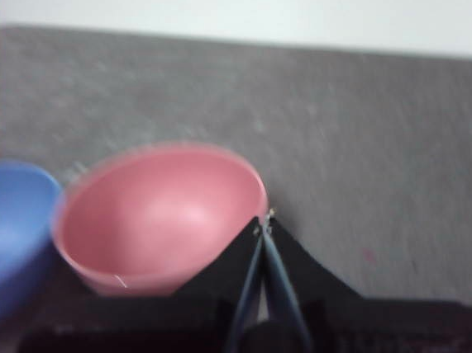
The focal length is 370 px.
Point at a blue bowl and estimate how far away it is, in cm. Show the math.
Position in the image: (26, 194)
Edges: (26, 163), (26, 298)
Size in pixels = 298 - 163 = 135 px
Physical size ≈ 10.8 cm
Distance from the camera = focal length × physical size / size in pixels = 370 × 10.8 / 135 = 29.6 cm
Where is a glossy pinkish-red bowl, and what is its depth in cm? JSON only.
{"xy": [156, 212], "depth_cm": 34.8}
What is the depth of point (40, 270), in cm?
27.9
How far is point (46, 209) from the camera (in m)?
0.331
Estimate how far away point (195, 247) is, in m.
0.339
